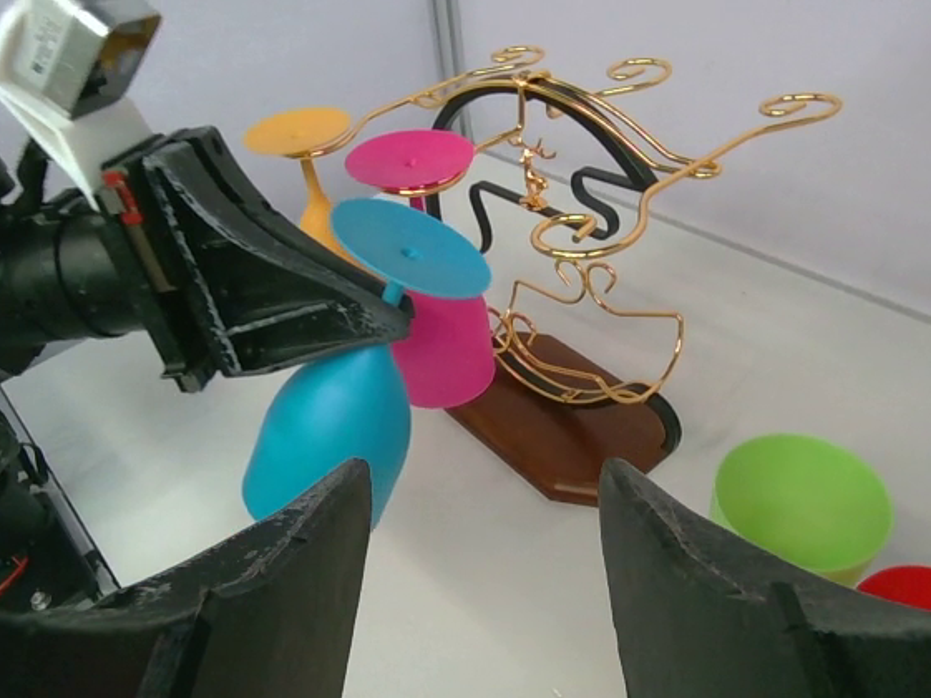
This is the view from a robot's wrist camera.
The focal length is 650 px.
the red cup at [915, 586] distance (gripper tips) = 24 centimetres
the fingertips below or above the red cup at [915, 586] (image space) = above
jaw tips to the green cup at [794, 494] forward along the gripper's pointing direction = 10 centimetres
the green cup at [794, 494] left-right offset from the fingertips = 17 centimetres right
